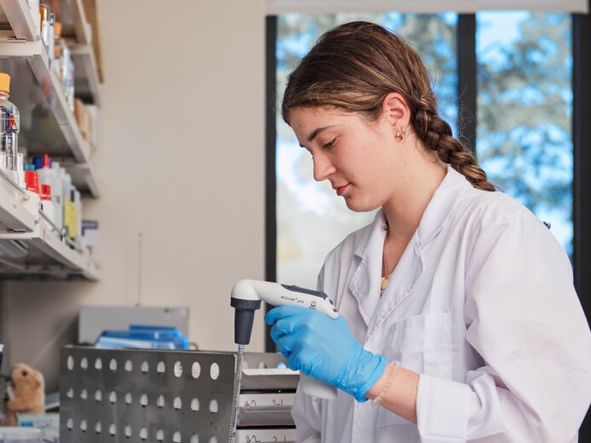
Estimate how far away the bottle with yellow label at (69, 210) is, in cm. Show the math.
Opposite edges: (71, 189), (70, 238)
True size ~ 13.3 cm
Apparent size = sqrt((71 - 70)**2 + (238 - 189)**2) = 49 px
Focal length ~ 970 px
Distance from the camera = focal length * true size / apparent size = 970 * 13.3 / 49 = 263.3 cm
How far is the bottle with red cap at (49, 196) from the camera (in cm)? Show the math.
Opposite edges: (46, 155), (56, 227)
True size ~ 17.1 cm
Apparent size = sqrt((56 - 46)**2 + (227 - 155)**2) = 73 px
Distance from the camera = focal length * true size / apparent size = 970 * 17.1 / 73 = 227.2 cm
